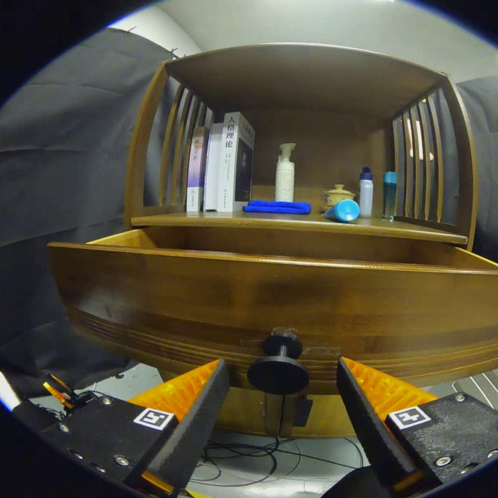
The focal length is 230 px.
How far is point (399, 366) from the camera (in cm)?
15.0
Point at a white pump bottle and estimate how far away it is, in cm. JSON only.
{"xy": [284, 172], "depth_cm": 49.3}
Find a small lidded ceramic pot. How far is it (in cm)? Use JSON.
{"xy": [337, 195], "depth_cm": 48.4}
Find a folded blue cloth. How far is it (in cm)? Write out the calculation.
Location: (277, 207)
Opposite edges: (245, 205), (311, 209)
Span in pixels = √((311 − 245)² + (209 − 205)²) = 66 px
True span ≈ 13.8 cm
Depth = focal length × true span ÷ span in pixels = 230 × 13.8 ÷ 66 = 48.1 cm
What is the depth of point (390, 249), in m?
0.363
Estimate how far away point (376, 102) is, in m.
0.416
